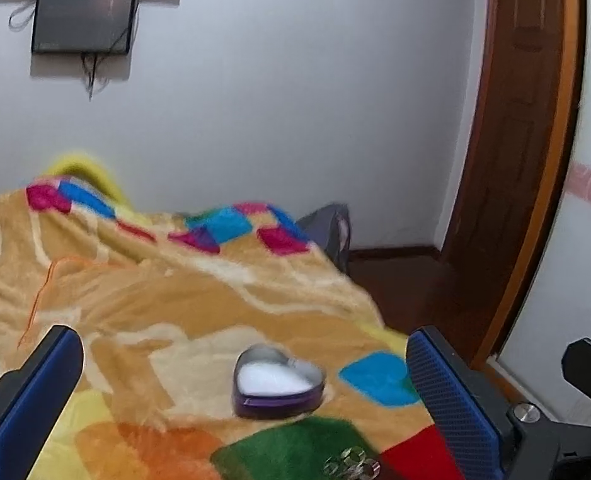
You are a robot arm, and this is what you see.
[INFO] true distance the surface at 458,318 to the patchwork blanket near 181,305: 1.65 meters
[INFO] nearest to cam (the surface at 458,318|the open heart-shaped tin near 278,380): the open heart-shaped tin near 278,380
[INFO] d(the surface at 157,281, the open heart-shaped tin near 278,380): 0.23 meters
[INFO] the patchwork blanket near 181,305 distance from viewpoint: 0.49 meters
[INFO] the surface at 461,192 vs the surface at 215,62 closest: the surface at 215,62
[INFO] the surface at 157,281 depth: 0.52 meters
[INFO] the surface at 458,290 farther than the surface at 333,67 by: 0.39 meters
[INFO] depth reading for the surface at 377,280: 2.04 meters
